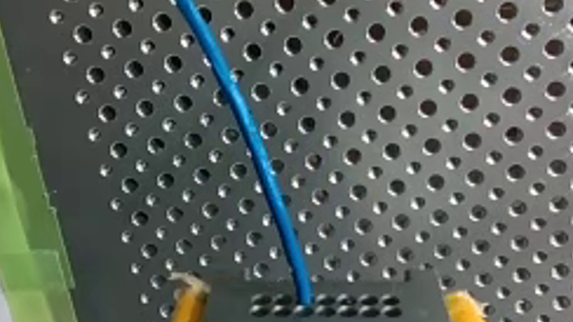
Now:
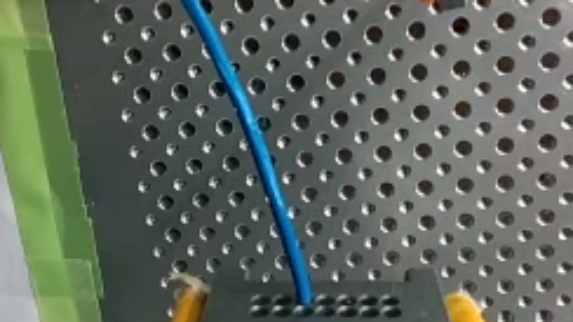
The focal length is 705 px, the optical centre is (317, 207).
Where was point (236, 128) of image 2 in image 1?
[196, 103]
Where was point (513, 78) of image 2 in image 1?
[472, 32]
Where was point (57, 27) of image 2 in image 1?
[2, 9]
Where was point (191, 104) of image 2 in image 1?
[147, 81]
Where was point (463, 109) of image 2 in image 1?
[424, 67]
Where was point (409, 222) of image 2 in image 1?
[379, 187]
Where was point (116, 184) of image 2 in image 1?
[77, 170]
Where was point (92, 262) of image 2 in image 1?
[59, 252]
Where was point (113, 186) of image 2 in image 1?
[75, 173]
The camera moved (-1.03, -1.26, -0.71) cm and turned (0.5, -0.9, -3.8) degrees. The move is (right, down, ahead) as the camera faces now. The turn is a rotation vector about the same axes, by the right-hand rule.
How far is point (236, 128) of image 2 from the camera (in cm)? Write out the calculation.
In image 1: (196, 103)
Lens distortion: small
Corrected for the turn = (196, 103) rotated by (-0.5, 0.9, 3.8) degrees = (214, 102)
Shift in y = 102 − 128 = -26 px
Pixels from centre = 102 − 207 = -105 px
Depth = (focal length × move down − pixels from centre × move ahead) ÷ shift = (705 × (-1.26) − (-105) × (-0.71)) ÷ (-26) = (-888.3 − 74.55) ÷ (-26) = -962.85 ÷ (-26) = 37.0 cm
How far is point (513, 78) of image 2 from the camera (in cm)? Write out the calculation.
In image 1: (472, 32)
Lens distortion: small
Corrected for the turn = (472, 32) rotated by (-0.5, 0.9, 3.8) degrees = (494, 49)
Shift in y = 49 − 78 = -29 px
Pixels from centre = 49 − 207 = -158 px
Depth = (focal length × move down − pixels from centre × move ahead) ÷ shift = (705 × (-1.26) − (-158) × (-0.71)) ÷ (-29) = (-888.3 − 112.18) ÷ (-29) = -1000.48 ÷ (-29) = 34.5 cm
